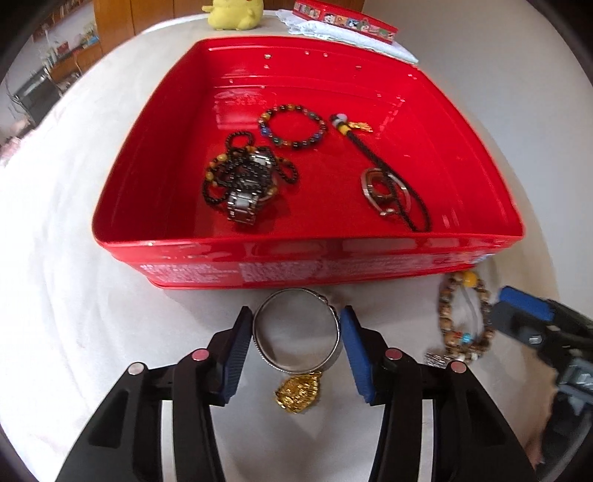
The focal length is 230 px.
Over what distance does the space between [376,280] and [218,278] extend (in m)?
0.09

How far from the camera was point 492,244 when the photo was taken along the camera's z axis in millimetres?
98

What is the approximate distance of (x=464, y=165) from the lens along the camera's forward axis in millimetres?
155

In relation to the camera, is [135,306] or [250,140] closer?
[135,306]

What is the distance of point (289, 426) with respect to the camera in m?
0.10

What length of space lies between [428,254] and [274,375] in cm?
10.2

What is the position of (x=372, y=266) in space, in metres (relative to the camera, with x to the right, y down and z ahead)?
(0.036, 0.007, 0.103)

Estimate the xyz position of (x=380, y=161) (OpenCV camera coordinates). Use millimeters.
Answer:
(74, -80, 180)

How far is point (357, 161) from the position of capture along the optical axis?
17.9 cm

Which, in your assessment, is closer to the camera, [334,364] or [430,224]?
[334,364]

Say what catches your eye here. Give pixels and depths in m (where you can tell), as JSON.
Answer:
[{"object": "gold pendant", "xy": [298, 391], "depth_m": 0.105}, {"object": "pale tabletop", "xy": [524, 272]}, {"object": "metal ring pendant", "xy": [386, 189]}, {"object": "metal watch", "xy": [242, 206], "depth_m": 0.128}, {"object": "multicoloured bead bracelet", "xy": [293, 127]}, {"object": "silver bangle", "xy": [297, 330]}]

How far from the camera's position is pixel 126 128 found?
15.9 cm

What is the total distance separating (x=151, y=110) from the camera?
0.09 m

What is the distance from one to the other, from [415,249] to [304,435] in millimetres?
116

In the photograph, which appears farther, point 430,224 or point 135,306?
point 430,224

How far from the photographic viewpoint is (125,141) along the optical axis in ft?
0.25

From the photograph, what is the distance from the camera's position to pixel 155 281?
0.10m

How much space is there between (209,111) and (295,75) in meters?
0.10
